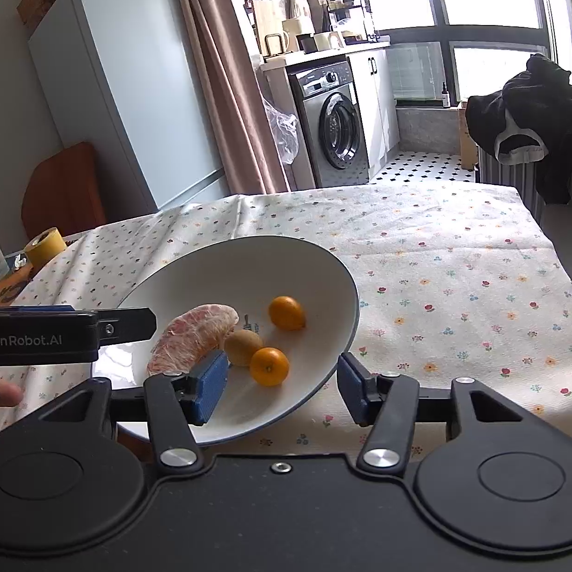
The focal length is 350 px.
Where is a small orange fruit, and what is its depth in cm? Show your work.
Position in the image: (269, 363)
Opposite edges: (249, 367), (289, 367)
Span in pixels = 289 - 249 = 40 px
Physical span ≈ 2.6 cm
Depth = focal length * physical span / span in pixels = 350 * 2.6 / 40 = 22.8 cm
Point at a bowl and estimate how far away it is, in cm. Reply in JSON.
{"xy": [243, 273], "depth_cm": 31.3}
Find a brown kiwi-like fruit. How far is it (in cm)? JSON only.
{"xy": [241, 345], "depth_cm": 23.4}
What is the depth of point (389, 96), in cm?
231.5
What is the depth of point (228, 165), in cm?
123.1
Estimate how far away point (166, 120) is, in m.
1.01
